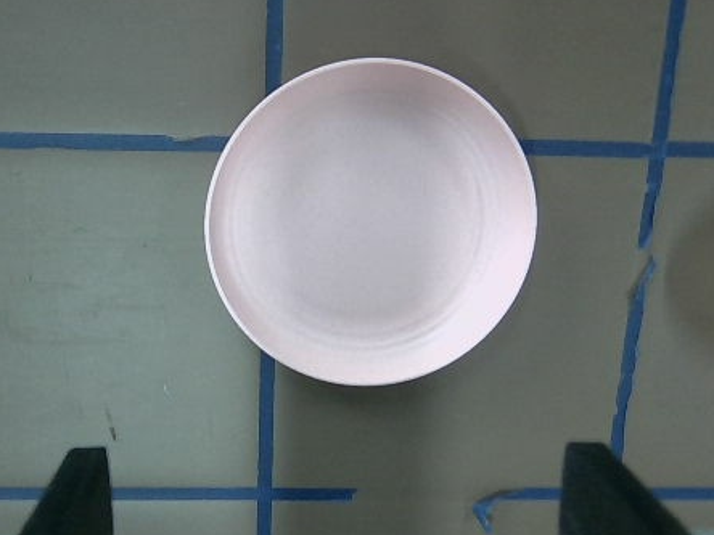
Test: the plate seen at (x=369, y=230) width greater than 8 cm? Yes
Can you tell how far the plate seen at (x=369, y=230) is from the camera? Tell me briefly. Somewhere near 46.8 cm.
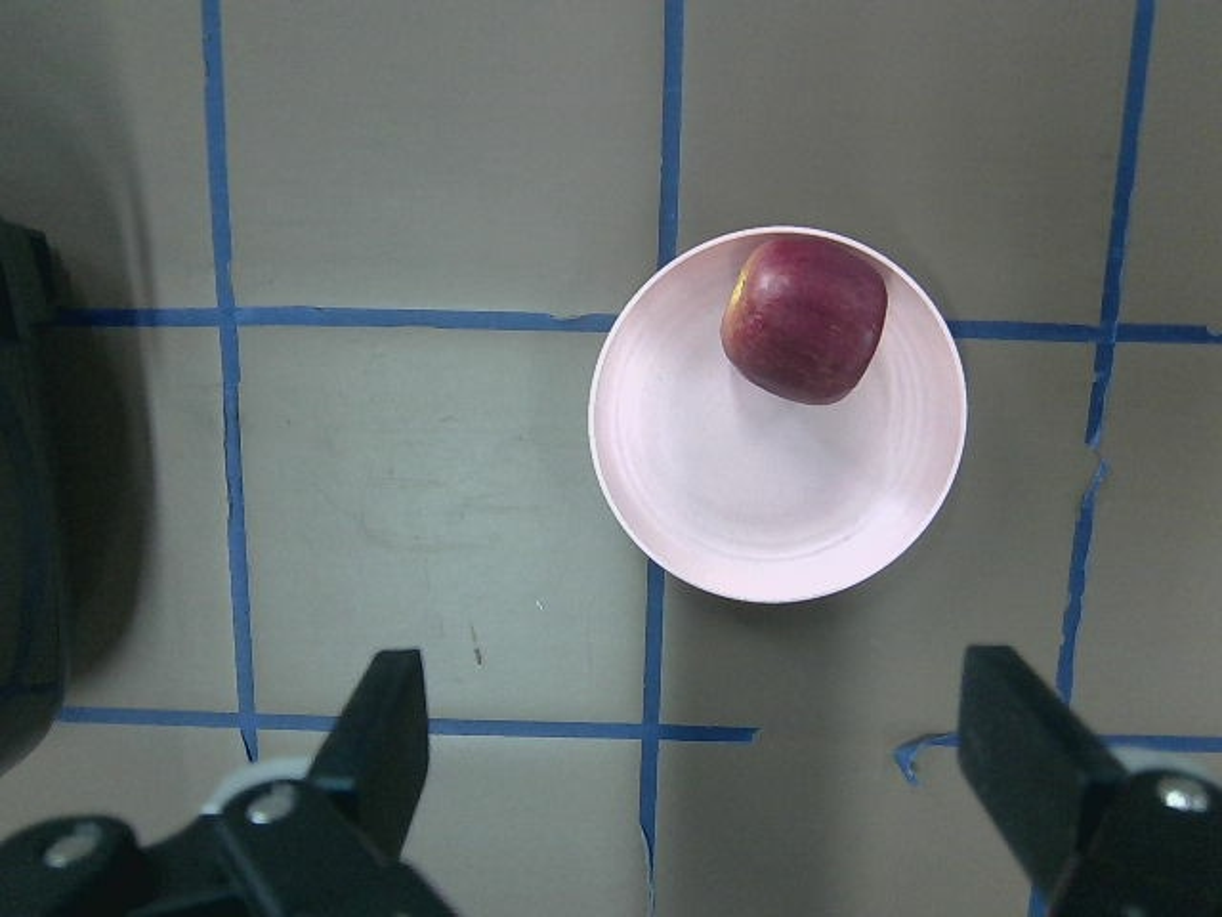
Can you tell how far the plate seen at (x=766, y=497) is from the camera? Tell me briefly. Somewhere near 49.5 cm.
